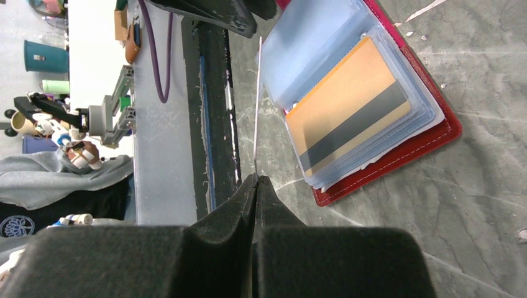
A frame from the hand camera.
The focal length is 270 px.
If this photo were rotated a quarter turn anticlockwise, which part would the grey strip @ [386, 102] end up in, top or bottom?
Top
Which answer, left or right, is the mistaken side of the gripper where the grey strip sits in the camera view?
Left
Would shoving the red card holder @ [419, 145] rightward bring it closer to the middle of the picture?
No
